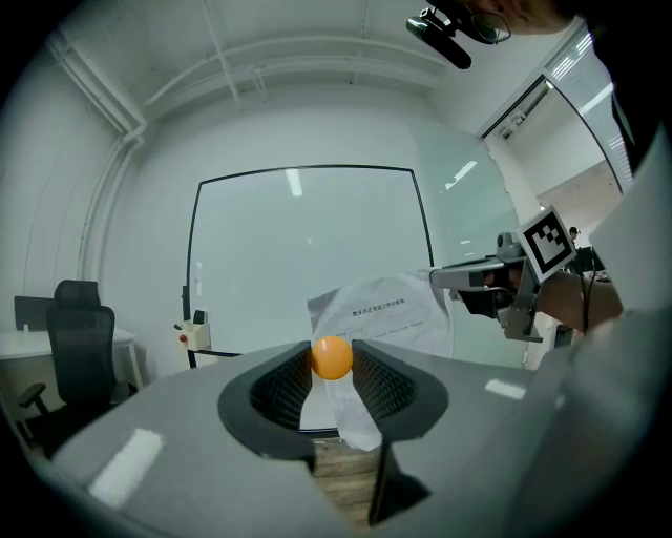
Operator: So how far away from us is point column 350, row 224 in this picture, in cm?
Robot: Approximately 69.3cm.
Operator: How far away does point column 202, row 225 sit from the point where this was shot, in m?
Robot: 0.638m or so.
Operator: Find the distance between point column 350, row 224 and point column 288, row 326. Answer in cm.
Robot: roughly 51.5cm
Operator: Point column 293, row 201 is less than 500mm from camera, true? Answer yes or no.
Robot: No
